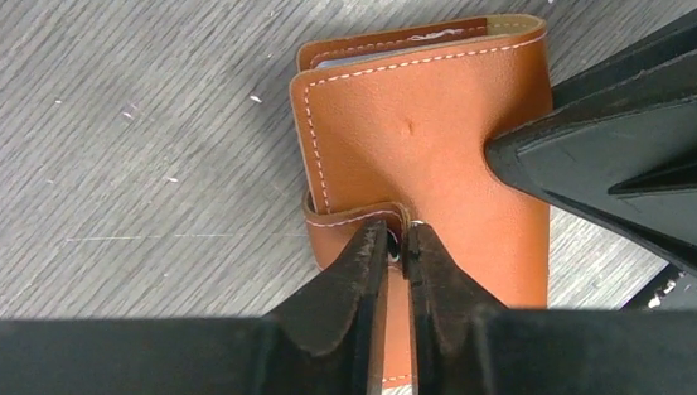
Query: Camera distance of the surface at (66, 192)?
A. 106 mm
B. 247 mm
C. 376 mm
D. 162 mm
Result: D
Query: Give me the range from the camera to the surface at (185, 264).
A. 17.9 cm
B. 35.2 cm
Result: A
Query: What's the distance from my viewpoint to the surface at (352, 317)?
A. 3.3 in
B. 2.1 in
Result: A
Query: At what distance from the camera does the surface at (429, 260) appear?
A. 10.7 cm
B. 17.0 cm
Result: A
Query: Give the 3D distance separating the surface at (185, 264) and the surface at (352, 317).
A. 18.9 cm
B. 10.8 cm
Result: B
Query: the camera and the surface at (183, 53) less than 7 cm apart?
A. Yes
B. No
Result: B
